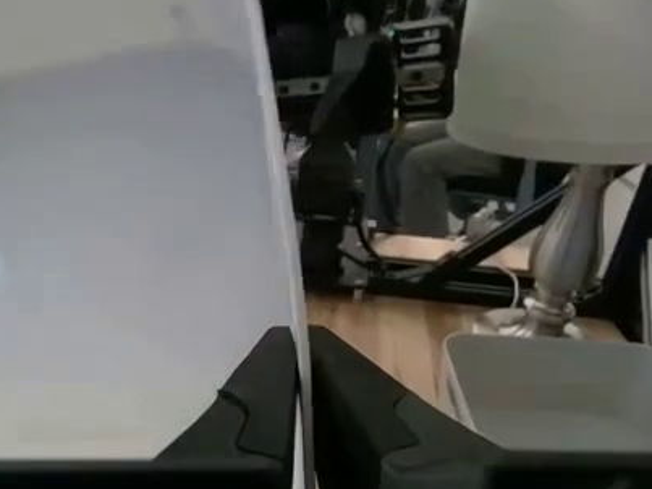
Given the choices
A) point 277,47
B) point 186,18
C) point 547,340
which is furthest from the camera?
point 547,340

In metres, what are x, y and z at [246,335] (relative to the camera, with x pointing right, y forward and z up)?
(-0.027, 0.174, -0.031)

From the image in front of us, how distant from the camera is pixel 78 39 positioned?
180 mm

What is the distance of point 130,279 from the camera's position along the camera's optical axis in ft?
0.58

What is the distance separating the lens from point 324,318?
0.65m

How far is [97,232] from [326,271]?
0.52 meters

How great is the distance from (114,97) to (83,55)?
0.02 metres

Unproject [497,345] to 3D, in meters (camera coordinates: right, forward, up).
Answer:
(0.152, 0.492, -0.091)

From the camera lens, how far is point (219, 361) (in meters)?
0.17

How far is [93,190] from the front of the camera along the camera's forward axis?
0.18 meters

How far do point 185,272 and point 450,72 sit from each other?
23.1 centimetres

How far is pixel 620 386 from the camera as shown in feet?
1.70

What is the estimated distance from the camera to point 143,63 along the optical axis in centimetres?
18.1

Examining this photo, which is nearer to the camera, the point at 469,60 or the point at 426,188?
the point at 469,60

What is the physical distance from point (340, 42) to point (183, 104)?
0.587ft

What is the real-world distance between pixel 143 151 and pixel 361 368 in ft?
0.43

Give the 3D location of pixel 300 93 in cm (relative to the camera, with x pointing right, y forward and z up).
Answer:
(-1.8, 34.4, 9.8)

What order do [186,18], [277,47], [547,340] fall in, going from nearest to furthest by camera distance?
[186,18] → [277,47] → [547,340]

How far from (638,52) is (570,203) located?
173mm

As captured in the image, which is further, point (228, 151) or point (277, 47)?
point (277, 47)

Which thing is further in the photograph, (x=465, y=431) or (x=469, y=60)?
(x=469, y=60)

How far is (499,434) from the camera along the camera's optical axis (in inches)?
19.87

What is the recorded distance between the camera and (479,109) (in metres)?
0.42
